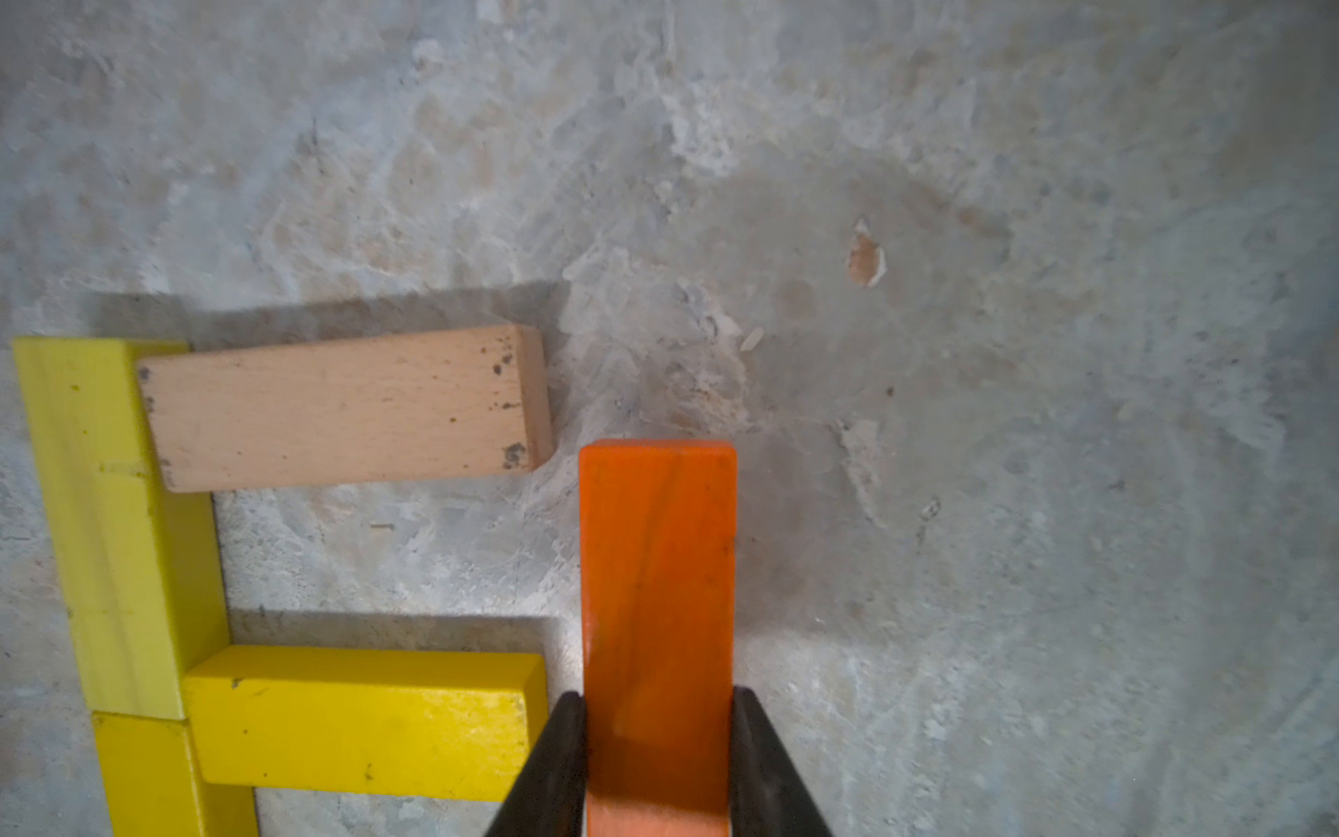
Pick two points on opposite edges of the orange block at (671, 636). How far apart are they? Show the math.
Actual size ≈ 2.7 cm
Opposite edges: (582, 636), (732, 637)
Apparent size = √((732 - 582)² + (637 - 636)²) = 150 px
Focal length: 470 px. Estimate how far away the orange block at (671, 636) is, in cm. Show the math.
Distance from the camera = focal length · actual size / apparent size = 470 · 2.7 / 150 = 8.5 cm
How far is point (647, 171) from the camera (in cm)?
10.6
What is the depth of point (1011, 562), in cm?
11.1
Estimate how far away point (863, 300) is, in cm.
10.6
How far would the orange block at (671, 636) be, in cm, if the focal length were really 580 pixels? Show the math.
Distance from the camera = focal length · actual size / apparent size = 580 · 2.7 / 150 = 10.4 cm
